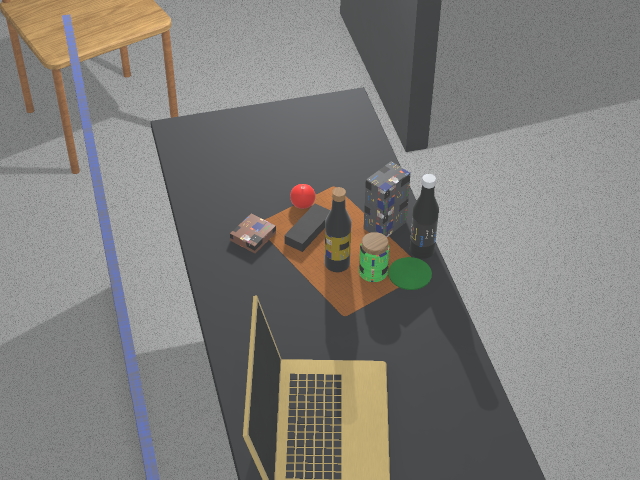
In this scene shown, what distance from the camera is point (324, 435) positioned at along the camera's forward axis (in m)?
2.393

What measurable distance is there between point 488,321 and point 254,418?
1.381 m

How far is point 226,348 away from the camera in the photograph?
8.430ft

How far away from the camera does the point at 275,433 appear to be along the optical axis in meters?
2.376

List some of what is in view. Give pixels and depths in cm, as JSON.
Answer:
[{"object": "block", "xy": [307, 228], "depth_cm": 279.3}, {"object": "coaster", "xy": [409, 273], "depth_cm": 272.5}]

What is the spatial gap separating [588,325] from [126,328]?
1737 millimetres

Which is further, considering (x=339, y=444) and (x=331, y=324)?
(x=331, y=324)

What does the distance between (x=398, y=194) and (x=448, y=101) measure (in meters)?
1.507

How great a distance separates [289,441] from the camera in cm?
238.2

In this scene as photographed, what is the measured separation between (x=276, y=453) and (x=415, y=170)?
5.701 feet

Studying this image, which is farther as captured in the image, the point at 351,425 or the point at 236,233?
the point at 236,233

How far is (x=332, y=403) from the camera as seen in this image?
96.46 inches

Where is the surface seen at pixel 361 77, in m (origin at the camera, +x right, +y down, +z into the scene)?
(0.152, -0.596, 4.268)

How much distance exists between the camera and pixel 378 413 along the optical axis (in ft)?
7.985

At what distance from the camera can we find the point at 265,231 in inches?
109.79

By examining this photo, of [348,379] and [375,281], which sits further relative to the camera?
[375,281]

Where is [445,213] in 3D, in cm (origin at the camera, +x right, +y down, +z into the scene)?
(40.7, -8.6, 376.8)

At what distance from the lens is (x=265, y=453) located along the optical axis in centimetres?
226.7
